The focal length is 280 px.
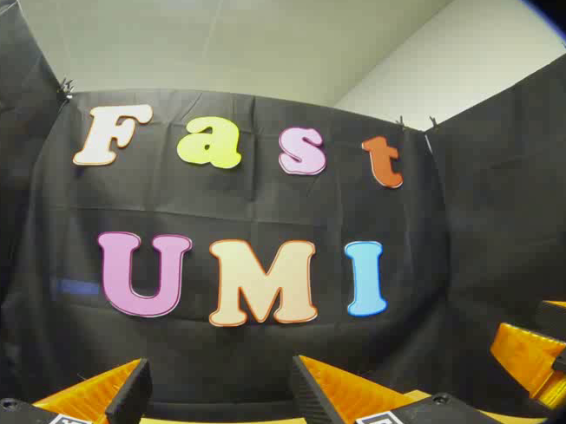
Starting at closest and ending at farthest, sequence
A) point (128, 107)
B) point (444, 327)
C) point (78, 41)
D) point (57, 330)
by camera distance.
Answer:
point (57, 330), point (444, 327), point (128, 107), point (78, 41)

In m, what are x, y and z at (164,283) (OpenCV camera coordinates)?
(-0.348, 0.243, 0.740)

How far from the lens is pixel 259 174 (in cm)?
94.8

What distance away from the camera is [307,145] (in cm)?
103.6

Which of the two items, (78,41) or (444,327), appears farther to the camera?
(78,41)

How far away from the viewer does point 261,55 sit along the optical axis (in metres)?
1.916

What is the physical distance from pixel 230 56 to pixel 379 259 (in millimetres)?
2042

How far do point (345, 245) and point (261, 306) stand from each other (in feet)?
1.189

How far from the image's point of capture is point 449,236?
3.157 feet

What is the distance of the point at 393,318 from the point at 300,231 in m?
0.499

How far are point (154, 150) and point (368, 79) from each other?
6.365 ft

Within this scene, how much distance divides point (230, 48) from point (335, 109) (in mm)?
1329

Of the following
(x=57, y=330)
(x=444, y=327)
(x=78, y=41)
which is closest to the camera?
(x=57, y=330)

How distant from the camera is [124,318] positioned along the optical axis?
2.205 feet

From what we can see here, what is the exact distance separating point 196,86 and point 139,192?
189.3cm

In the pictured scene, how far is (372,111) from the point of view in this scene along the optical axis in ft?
6.202

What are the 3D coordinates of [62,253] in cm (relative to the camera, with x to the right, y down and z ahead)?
(-72.2, 15.2, 69.0)

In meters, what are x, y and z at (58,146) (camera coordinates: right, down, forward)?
(-0.865, -0.321, 0.797)

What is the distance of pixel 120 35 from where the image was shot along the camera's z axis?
58.02 inches

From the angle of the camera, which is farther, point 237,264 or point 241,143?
point 241,143

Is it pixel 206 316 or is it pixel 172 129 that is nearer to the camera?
pixel 206 316

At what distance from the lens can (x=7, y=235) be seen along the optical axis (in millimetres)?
561

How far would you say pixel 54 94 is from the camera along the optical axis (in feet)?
2.477
